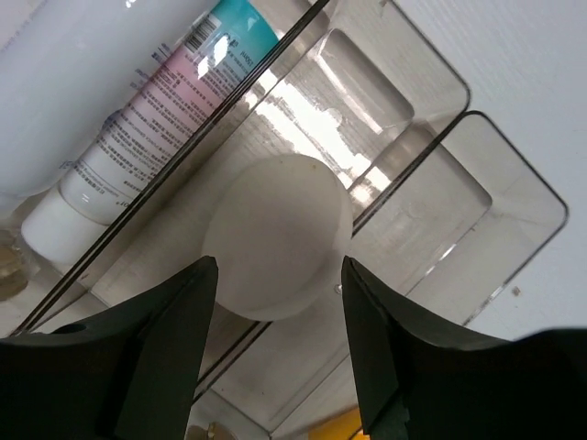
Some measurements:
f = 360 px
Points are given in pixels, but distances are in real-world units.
Input: Give an estimate of the distance between point x=415, y=186 and point x=122, y=236.
Output: 182 mm
Input: Is distance camera to point x=122, y=236 smaller than 100 mm? Reply YES or NO.
Output: NO
Input: camera to point x=175, y=229 distance pls
Output: 220 mm
Input: point x=263, y=353 vs point x=217, y=252, which is further away
Output: Point x=263, y=353
Input: Find the distance between point x=450, y=53 and the camera.
Output: 214 mm
Input: Please tell me the depth of point x=404, y=81 as seen from the camera.
Output: 214 mm
Input: Distance of point x=217, y=252 relative to point x=404, y=81?
Output: 149 mm
